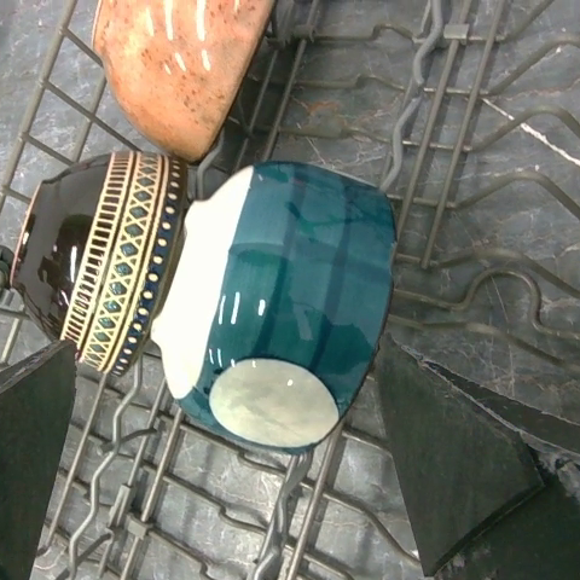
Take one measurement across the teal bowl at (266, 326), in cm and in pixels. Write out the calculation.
Physical span ≈ 9.9 cm
Opposite edges: (232, 439), (316, 167)
Span in the image = sqrt((316 - 232)^2 + (439 - 167)^2) = 285 px
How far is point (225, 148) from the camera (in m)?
0.31
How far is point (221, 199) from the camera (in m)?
0.18
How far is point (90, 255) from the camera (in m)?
0.21
